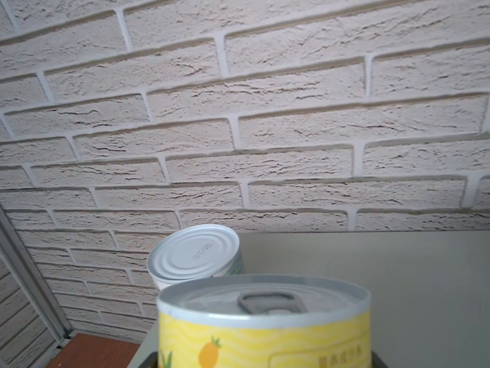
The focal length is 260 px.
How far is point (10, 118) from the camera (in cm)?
47.0
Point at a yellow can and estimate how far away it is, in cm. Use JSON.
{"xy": [266, 344], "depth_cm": 5.8}
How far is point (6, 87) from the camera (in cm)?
44.0
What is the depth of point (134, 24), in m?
0.34
